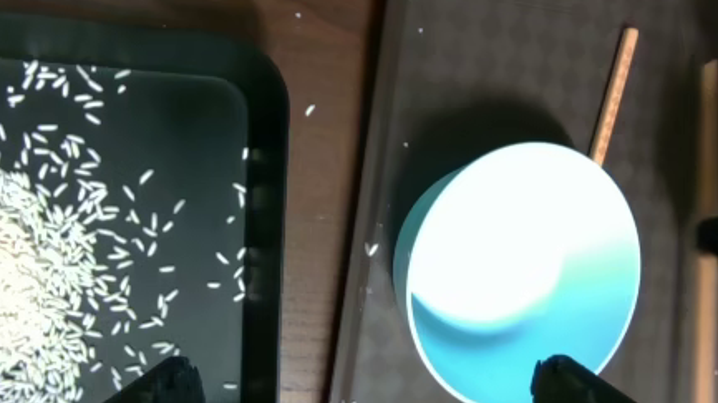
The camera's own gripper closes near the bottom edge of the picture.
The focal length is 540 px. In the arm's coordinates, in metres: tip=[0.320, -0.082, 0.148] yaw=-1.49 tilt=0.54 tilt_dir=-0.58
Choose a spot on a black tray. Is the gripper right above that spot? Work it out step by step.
Black tray: pixel (203, 105)
Where the gripper would land: (243, 256)
Offset right in the image ≈ -0.017 m
Offset up in the image ≈ 0.066 m
Image right, in the arm's axes = (cos(yaw), sin(yaw)) = (cos(-1.49), sin(-1.49)) = (0.081, -0.997)
Image up, in the arm's axes = (-sin(yaw), cos(yaw)) = (0.997, 0.081)
Move = offset right × image right + offset up × image up = -0.017 × (0.081, -0.997) + 0.066 × (0.997, 0.081) = (0.064, 0.022) m
Target = tip + move = (0.320, -0.082) + (0.064, 0.022) = (0.384, -0.060) m
Length of the move = √(0.064² + 0.022²) = 0.068 m
Lined up (within 0.02 m)? 0.068 ≥ 0.02, so no
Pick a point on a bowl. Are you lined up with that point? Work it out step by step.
Bowl: pixel (516, 254)
Where the gripper would land: (243, 256)
Offset right in the image ≈ 0.139 m
Offset up in the image ≈ -0.003 m
Image right, in the arm's axes = (cos(yaw), sin(yaw)) = (cos(-1.49), sin(-1.49)) = (0.081, -0.997)
Image up, in the arm's axes = (-sin(yaw), cos(yaw)) = (0.997, 0.081)
Move = offset right × image right + offset up × image up = 0.139 × (0.081, -0.997) + (-0.003) × (0.997, 0.081) = (0.008, -0.139) m
Target = tip + move = (0.320, -0.082) + (0.008, -0.139) = (0.328, -0.221) m
Length of the move = √(0.008² + (-0.139)²) = 0.139 m
Lined up (within 0.02 m)? 0.139 ≥ 0.02, so no
